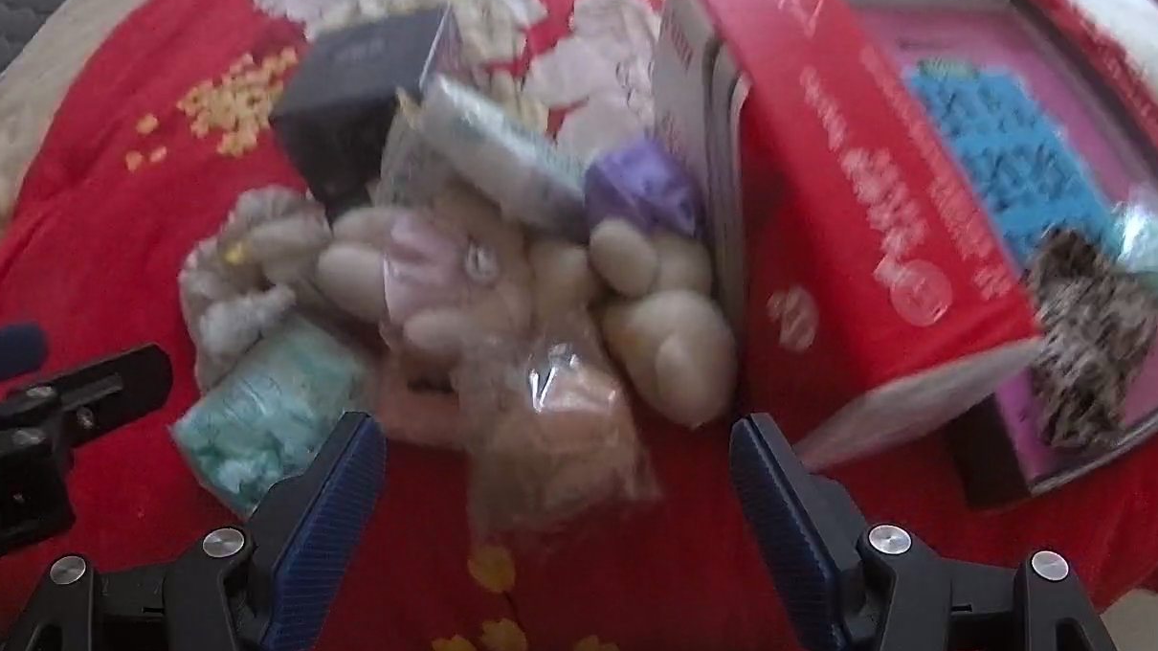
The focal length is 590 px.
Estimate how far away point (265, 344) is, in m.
0.204
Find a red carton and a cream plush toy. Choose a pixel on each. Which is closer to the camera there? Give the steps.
Red carton: pixel (879, 307), depth ~ 12.7 cm
Cream plush toy: pixel (667, 329), depth ~ 16.7 cm
Depths: 12.7 < 16.7
Closer: red carton
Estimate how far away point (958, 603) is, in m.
0.061
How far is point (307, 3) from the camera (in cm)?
39.2
